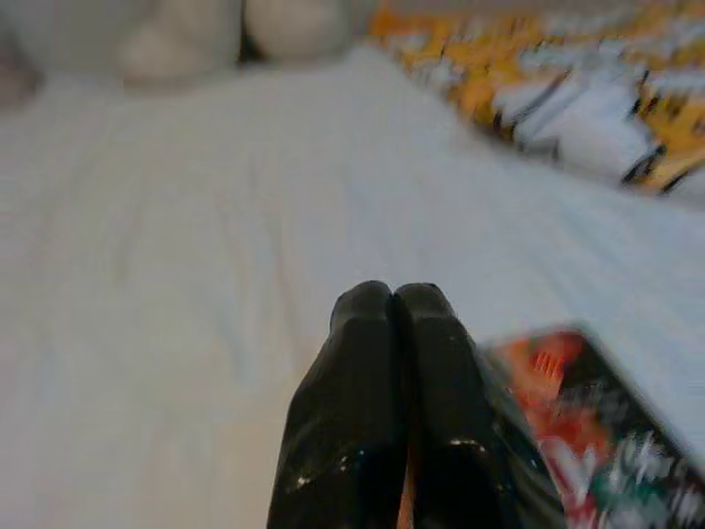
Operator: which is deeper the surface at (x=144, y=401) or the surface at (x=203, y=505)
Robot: the surface at (x=144, y=401)
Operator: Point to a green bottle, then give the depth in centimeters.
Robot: There isn't a green bottle in this view.
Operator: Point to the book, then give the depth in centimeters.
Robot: (x=573, y=442), 19.4 cm
